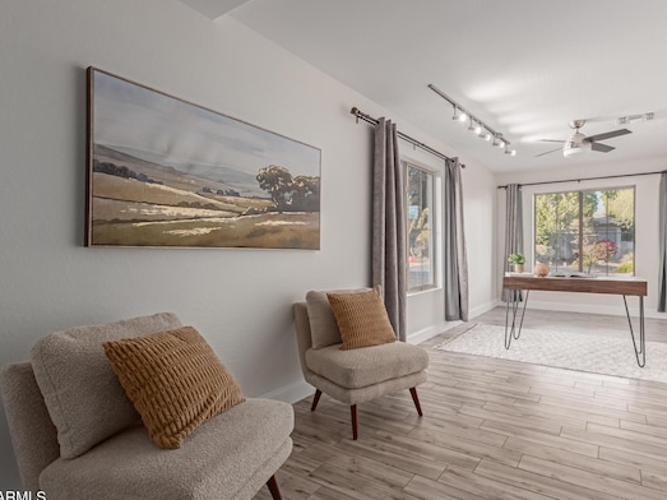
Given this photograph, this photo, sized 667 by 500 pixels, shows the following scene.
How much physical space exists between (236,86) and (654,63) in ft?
10.1

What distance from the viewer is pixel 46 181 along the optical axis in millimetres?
1770

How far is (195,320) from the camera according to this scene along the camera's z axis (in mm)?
2319

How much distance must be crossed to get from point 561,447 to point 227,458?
1.88 m

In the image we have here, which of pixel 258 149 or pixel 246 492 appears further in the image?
pixel 258 149

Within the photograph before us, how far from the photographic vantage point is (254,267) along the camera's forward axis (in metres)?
2.65

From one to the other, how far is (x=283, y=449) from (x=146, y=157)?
155 cm

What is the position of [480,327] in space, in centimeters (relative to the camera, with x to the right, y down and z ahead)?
(208, 109, 542)

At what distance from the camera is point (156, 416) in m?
1.41

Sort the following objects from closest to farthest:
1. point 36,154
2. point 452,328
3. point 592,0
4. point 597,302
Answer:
point 36,154
point 592,0
point 452,328
point 597,302

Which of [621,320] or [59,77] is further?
[621,320]

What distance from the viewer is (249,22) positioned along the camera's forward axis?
255 centimetres

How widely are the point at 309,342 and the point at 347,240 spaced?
1.04 meters

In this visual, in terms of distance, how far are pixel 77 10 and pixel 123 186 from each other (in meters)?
0.79

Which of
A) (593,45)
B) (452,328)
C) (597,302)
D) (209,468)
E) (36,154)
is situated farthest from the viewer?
(597,302)

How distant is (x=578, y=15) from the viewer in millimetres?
2282

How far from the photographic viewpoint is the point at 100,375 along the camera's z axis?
4.80 ft

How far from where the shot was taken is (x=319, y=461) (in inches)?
83.0

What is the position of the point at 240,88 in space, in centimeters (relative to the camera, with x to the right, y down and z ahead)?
(-59, -103, 258)

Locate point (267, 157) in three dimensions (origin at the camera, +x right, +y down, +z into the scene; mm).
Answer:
(-439, -625, 2704)

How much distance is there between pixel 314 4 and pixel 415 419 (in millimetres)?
2656

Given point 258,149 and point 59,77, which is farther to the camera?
point 258,149

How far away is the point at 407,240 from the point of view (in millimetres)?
4519
